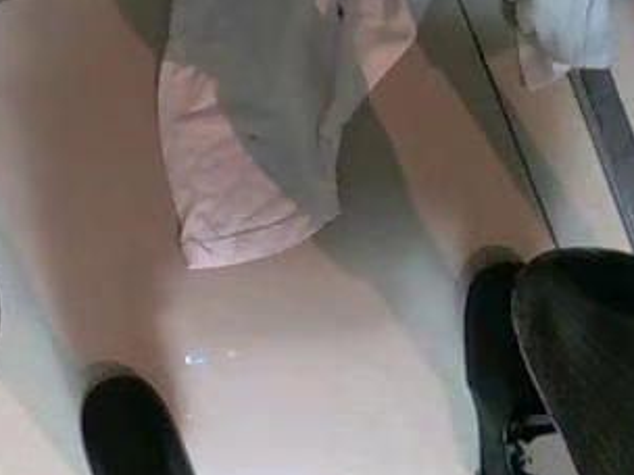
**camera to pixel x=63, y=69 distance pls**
610 mm

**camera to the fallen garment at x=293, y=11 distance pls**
623 mm

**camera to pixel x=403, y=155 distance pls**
658 mm

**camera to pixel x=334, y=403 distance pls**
654 mm

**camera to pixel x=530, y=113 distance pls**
678 mm

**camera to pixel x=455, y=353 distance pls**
672 mm

